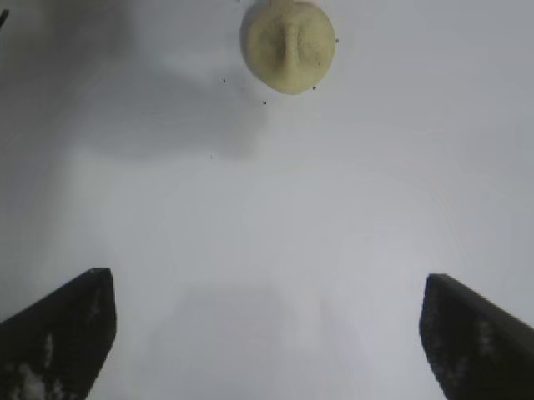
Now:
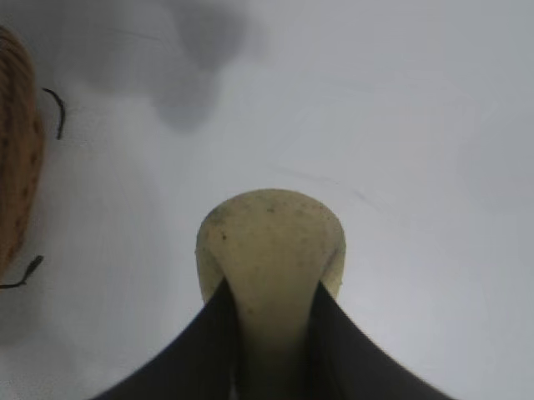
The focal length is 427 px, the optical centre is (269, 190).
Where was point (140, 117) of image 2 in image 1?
out of view
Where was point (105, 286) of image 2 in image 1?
out of view
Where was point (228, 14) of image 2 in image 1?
out of view
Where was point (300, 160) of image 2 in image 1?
out of view
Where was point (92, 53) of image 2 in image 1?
out of view
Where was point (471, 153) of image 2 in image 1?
out of view
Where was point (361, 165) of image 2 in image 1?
out of view
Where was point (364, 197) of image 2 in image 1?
out of view
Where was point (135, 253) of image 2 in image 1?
out of view
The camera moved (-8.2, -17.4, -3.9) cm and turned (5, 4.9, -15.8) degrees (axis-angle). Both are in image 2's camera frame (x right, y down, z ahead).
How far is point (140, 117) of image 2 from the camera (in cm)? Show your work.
In image 1: out of view, so can't triangulate
Depth ≈ 31.9 cm
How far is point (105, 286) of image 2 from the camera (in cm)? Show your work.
In image 1: out of view, so can't triangulate
Depth ≈ 31.9 cm
